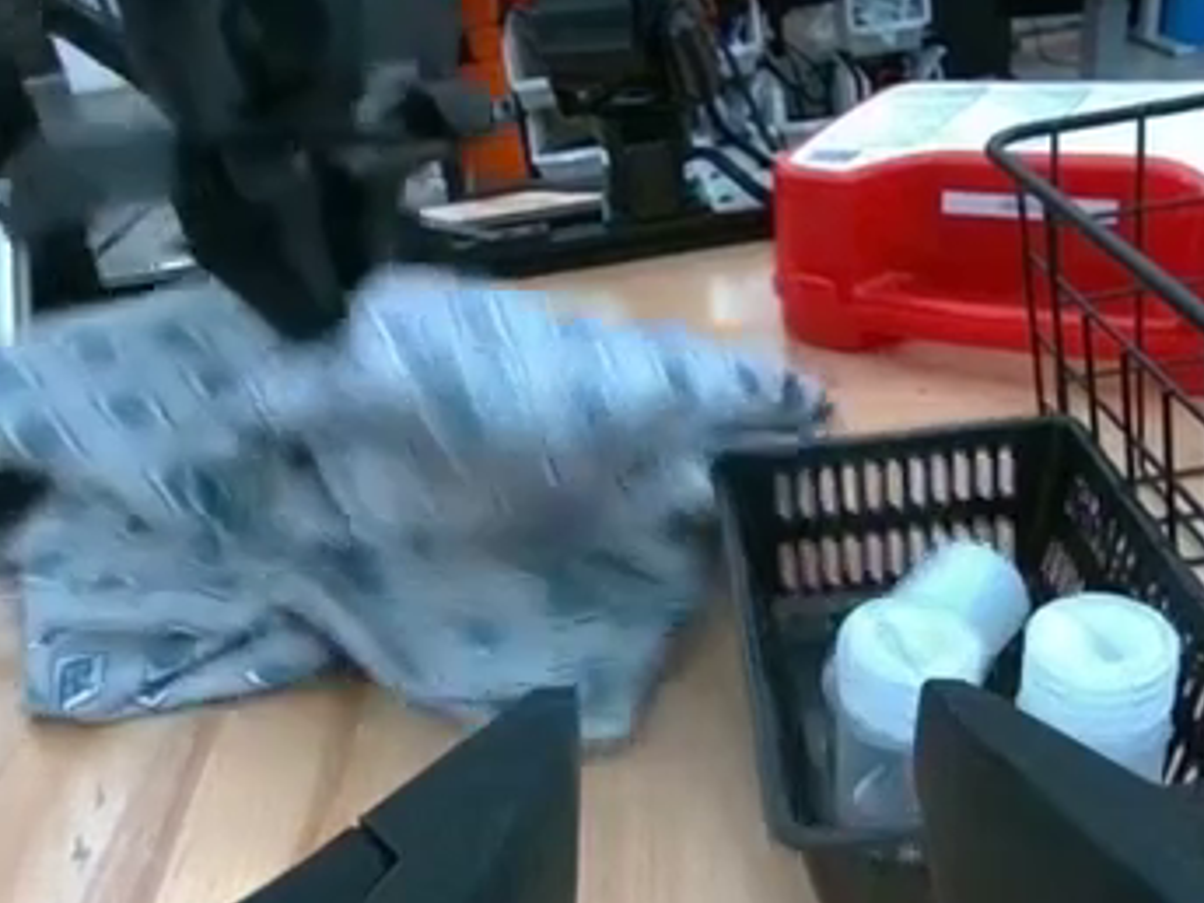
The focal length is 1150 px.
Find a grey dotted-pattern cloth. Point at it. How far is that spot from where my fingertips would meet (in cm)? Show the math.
Where the fingertips would meet: pixel (746, 737), depth: about 10.9 cm
Grey dotted-pattern cloth: pixel (400, 495), depth: about 35.3 cm
Ahead = object depth - fingertip depth = 35.3 - 10.9 = 24.4 cm
Right of the fingertips: about -8.2 cm
Down from the fingertips: about -3.3 cm
Distance = sqrt(ahead^2 + right^2 + down^2) = sqrt(24.4^2 + (-8.2)^2 + (-3.3)^2) = 26.0 cm
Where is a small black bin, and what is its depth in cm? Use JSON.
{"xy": [852, 505], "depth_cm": 36.7}
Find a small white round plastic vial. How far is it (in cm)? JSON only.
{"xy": [904, 645], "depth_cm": 26.7}
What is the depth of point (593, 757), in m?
0.34
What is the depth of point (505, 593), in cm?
37.4
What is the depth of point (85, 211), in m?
0.32
